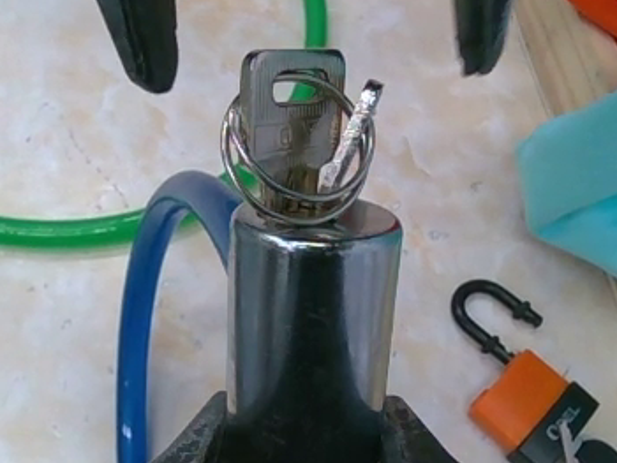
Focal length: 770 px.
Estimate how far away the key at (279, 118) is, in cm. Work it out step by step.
True size ≈ 1.3 cm
Edges: (242, 116), (339, 122)
Size in the image = √((339 − 242)² + (122 − 116)²) = 97 px
Depth = focal length × true size ÷ size in the image = 770 × 1.3 ÷ 97 = 10.3 cm
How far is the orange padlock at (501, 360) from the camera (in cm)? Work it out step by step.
True size ≈ 9.0 cm
Edges: (456, 290), (561, 453)
Size in the image = √((561 − 456)² + (453 − 290)²) = 194 px
Depth = focal length × true size ÷ size in the image = 770 × 9.0 ÷ 194 = 35.7 cm
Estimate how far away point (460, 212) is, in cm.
38.9
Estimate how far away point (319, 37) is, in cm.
40.2
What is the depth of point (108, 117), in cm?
36.9
